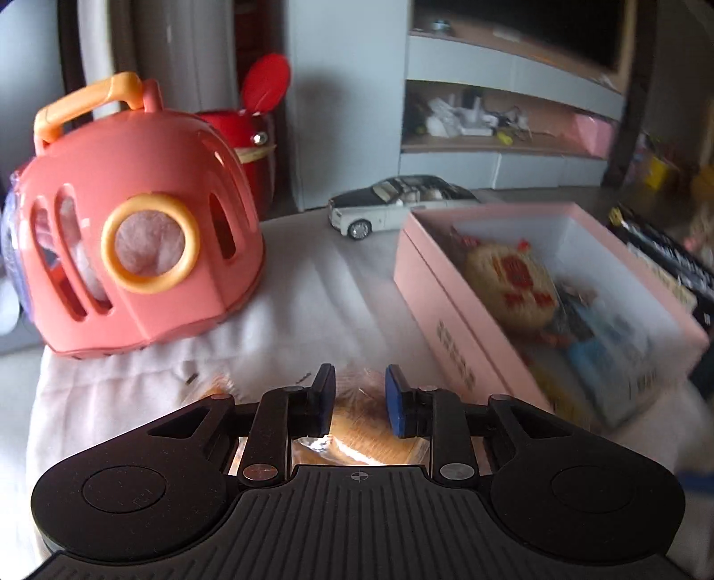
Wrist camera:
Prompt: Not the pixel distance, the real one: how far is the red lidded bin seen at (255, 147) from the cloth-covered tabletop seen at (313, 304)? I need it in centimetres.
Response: 65.6 centimetres.

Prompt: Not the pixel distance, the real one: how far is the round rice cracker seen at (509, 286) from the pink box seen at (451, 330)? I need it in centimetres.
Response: 6.7 centimetres.

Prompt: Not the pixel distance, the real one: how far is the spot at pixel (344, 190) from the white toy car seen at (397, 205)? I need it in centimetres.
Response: 115.9 centimetres.

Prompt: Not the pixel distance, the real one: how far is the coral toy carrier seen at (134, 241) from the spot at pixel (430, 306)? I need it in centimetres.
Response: 18.8 centimetres.

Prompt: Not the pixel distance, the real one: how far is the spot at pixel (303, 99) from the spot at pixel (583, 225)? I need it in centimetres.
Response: 114.1 centimetres.

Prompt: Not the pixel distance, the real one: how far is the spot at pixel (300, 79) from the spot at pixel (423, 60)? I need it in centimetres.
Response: 49.9 centimetres.

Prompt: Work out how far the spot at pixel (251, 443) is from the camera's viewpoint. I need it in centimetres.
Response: 7.1 centimetres.

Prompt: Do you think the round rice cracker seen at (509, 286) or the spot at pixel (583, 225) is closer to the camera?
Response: The round rice cracker seen at (509, 286).

